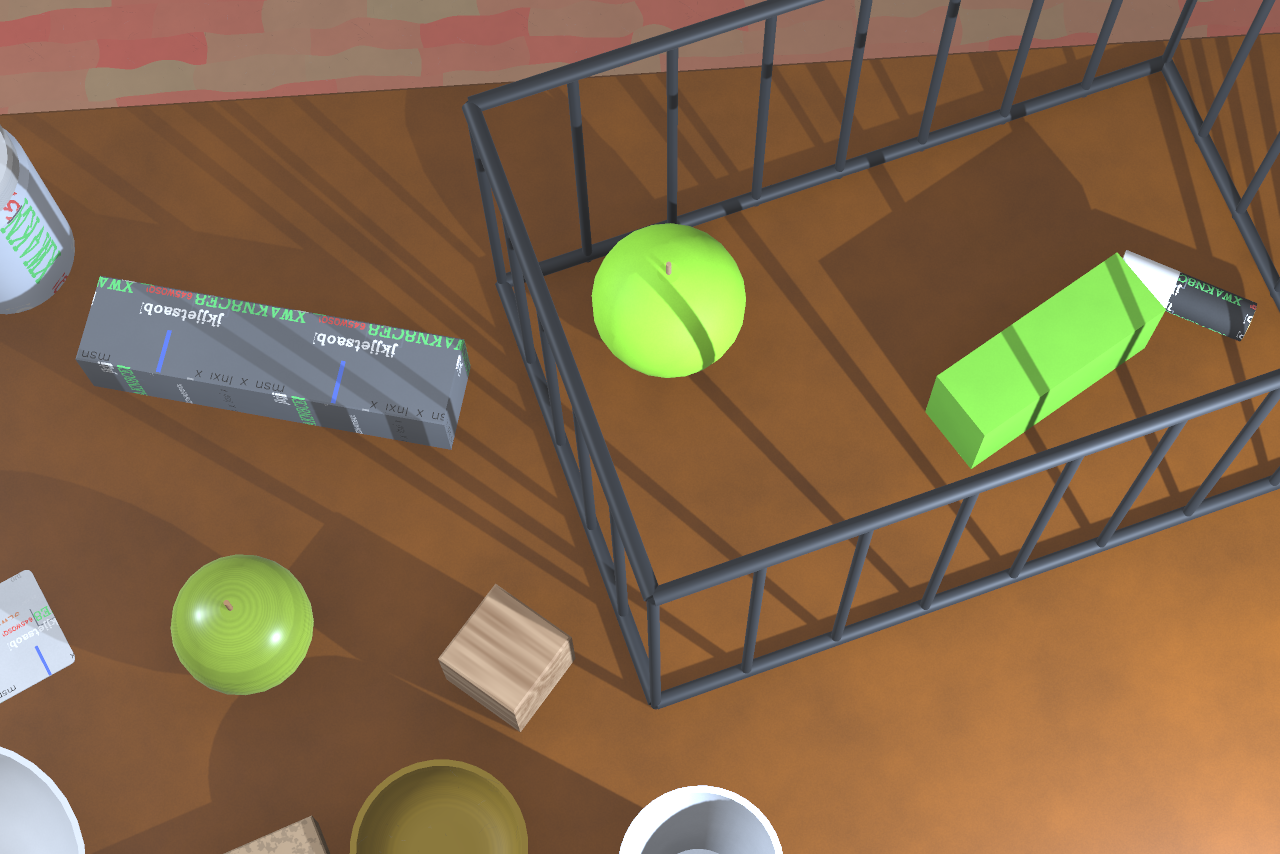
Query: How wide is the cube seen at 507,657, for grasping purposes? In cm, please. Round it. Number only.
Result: 5
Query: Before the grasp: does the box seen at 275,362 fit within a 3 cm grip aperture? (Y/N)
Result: N
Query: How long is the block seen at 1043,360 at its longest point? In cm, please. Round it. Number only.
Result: 12
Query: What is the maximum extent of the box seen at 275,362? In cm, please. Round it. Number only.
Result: 19
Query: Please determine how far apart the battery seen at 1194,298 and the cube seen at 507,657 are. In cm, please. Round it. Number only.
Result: 39
